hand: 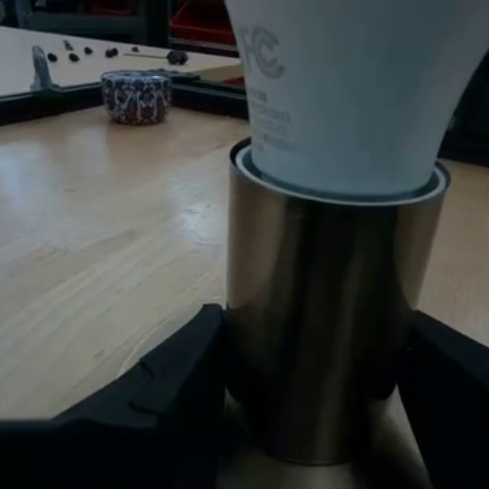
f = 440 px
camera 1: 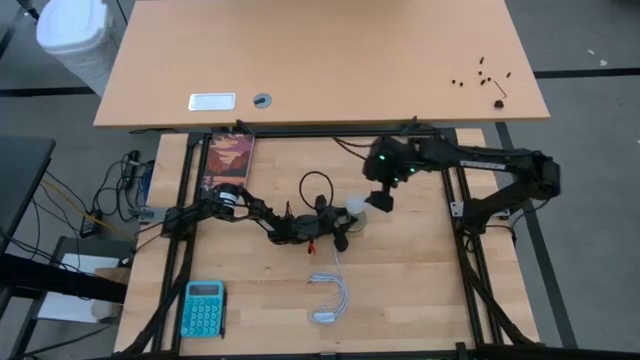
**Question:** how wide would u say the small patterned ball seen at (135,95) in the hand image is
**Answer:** The small patterned ball seen at (135,95) in the hand image: about 5.6 centimetres.

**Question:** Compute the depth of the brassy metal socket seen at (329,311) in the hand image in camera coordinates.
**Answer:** About 7.8 centimetres from the camera.

